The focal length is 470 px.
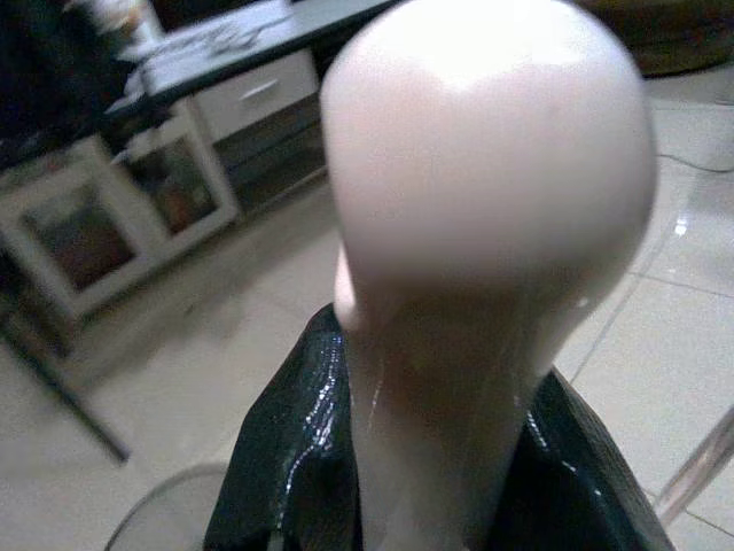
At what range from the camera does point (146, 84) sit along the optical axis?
2.739ft

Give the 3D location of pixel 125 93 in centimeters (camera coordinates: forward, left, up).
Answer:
(80.9, 42.9, 31.7)

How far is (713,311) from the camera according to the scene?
2.982 feet

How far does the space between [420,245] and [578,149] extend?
0.83 inches

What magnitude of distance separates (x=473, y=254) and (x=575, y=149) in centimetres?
1.7

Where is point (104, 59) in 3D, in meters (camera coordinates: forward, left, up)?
(0.774, 0.445, 0.361)

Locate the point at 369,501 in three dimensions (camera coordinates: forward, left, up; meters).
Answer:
(0.065, 0.000, -0.031)

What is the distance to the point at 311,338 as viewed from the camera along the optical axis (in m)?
0.069

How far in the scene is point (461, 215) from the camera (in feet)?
0.175

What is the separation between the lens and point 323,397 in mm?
61

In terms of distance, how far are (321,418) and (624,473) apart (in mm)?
39

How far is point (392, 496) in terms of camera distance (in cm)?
6.2

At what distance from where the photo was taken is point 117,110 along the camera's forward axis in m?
0.787

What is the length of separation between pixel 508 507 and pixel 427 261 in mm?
34

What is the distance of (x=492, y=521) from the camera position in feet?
0.204

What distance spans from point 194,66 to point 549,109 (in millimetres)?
1007

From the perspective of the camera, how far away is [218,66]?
2.850ft
